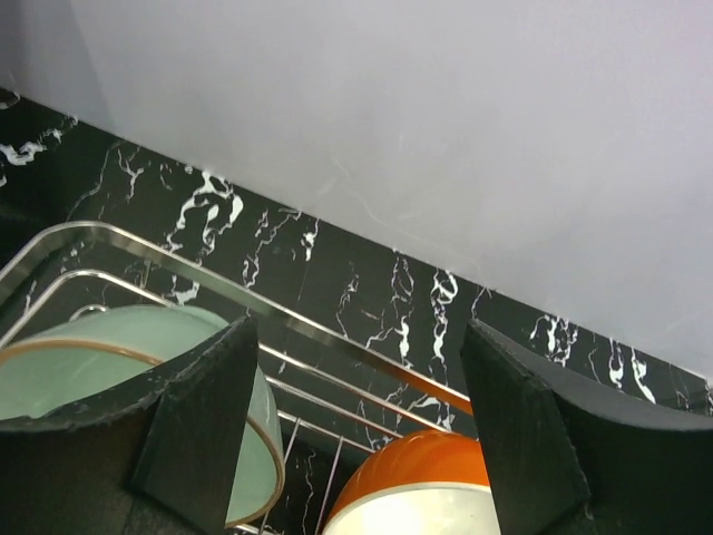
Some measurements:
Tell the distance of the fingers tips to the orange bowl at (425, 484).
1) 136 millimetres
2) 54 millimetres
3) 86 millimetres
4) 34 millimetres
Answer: 3
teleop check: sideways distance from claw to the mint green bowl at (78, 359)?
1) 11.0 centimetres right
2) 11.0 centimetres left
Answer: 2
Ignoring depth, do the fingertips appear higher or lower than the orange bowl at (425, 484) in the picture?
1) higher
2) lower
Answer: 1
